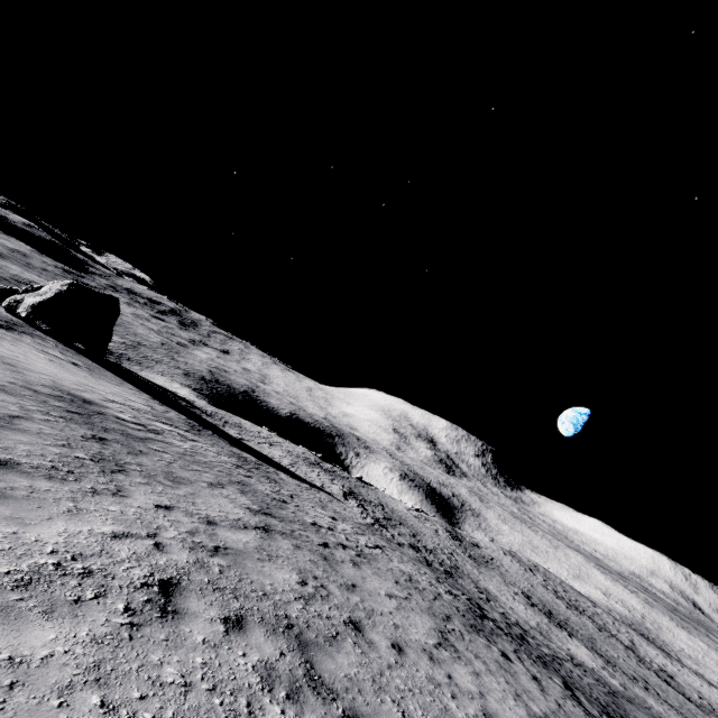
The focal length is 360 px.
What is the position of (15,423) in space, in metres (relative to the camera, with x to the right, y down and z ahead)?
(-8.30, 1.56, 8.66)

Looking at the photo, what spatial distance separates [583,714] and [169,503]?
13323 millimetres

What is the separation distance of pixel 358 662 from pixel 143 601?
3.59m

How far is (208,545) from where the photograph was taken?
23.1ft

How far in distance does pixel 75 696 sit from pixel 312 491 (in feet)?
97.3

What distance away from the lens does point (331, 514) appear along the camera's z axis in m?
22.5

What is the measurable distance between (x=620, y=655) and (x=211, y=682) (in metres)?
52.4

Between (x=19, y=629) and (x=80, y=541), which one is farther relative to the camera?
(x=80, y=541)

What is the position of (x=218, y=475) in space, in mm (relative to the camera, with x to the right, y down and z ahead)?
(-5644, 4654, 14391)

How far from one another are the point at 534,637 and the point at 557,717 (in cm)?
1948

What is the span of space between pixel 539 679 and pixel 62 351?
34236mm

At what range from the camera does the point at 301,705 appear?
13.2 ft

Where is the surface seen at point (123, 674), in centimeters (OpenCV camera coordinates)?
(-207, 278, 316)

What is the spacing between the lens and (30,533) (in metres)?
4.57

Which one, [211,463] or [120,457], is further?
[211,463]

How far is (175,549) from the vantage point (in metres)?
6.17

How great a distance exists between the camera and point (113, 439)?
11.8 meters

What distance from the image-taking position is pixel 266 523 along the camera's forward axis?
11.2 meters

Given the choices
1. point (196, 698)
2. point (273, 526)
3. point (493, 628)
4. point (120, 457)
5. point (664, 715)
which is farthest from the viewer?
point (664, 715)

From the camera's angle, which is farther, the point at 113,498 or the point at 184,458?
the point at 184,458

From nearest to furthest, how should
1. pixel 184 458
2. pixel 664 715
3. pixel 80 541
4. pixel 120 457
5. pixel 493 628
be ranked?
pixel 80 541 → pixel 120 457 → pixel 184 458 → pixel 493 628 → pixel 664 715

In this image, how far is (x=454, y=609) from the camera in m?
14.8

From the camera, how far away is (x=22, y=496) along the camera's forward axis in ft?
17.9
